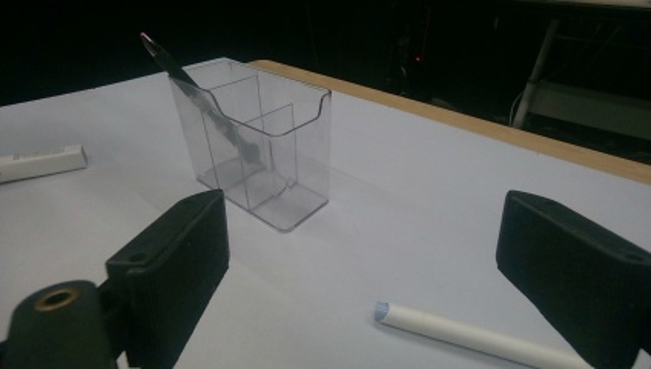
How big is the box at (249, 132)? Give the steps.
True span ≈ 12.4 cm
Endpoints: (248, 210), (251, 66)
Apparent span = √((251 - 248)² + (210 - 66)²) = 144 px
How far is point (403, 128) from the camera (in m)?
0.427
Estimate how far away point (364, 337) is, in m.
0.194
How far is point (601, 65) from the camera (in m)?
1.607
